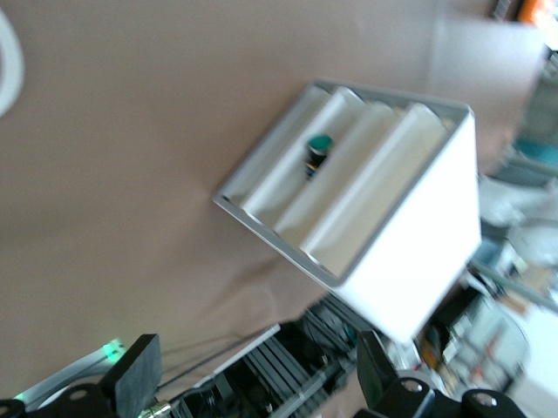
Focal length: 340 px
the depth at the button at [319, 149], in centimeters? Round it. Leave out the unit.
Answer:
52
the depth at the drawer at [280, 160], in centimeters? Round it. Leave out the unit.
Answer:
52
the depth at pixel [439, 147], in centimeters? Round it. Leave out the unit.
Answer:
40
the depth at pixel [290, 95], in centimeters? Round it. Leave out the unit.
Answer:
58
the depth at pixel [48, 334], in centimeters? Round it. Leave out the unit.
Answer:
49
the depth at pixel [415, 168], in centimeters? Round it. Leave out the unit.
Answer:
42
